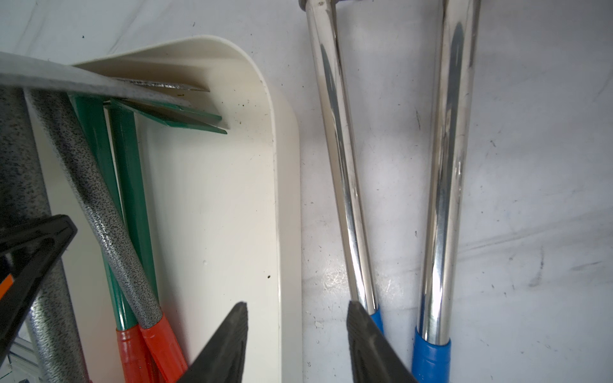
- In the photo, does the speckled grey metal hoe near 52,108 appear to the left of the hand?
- yep
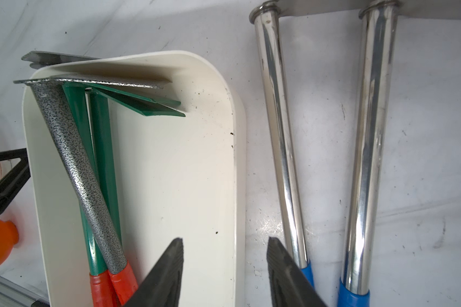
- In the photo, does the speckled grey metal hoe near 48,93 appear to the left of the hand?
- yep
